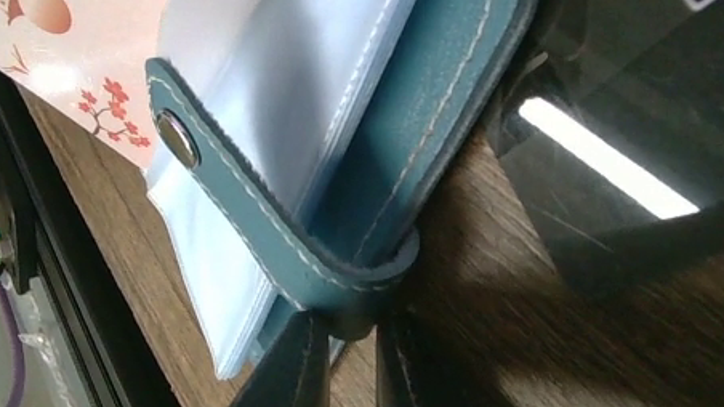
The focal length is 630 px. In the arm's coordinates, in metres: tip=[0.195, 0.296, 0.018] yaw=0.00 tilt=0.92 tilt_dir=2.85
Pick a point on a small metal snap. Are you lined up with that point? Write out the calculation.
Small metal snap: at (175, 137)
Going straight down, the gripper lands at: (386, 332)
Error right in the image ≈ -0.021 m
Error up in the image ≈ 0.031 m
Image right, in the arm's axes = (cos(yaw), sin(yaw)) = (cos(0.00), sin(0.00)) = (1.000, 0.000)
Image up, in the arm's axes = (-sin(yaw), cos(yaw)) = (0.000, 1.000)
Move = error right × image right + error up × image up = -0.021 × (1.000, 0.000) + 0.031 × (0.000, 1.000) = (-0.021, 0.031) m
Goal = tip + move = (0.195, 0.296) + (-0.021, 0.031) = (0.174, 0.327) m
Distance to move = √((-0.021)² + 0.031²) = 0.037 m
Lined up (within 0.02 m)? 0.037 ≥ 0.02, so no
